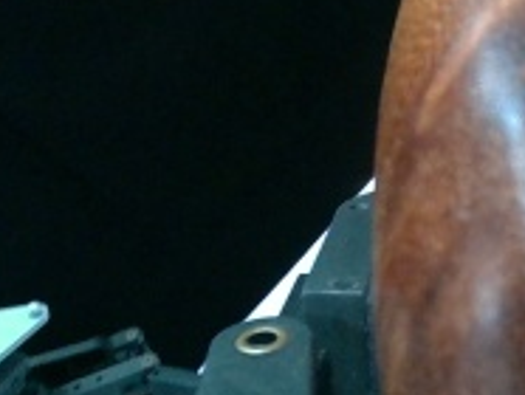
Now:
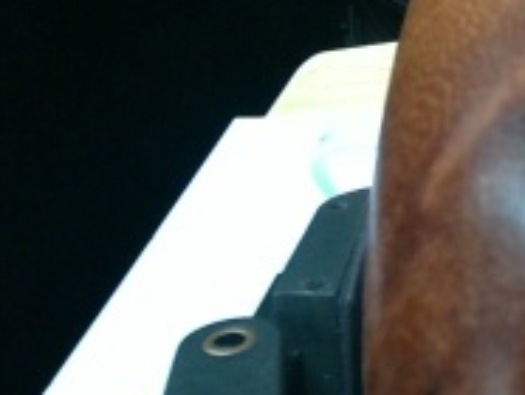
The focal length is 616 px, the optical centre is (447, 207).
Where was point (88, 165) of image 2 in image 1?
[286, 110]
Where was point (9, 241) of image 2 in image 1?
[217, 163]
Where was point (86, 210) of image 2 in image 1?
[277, 148]
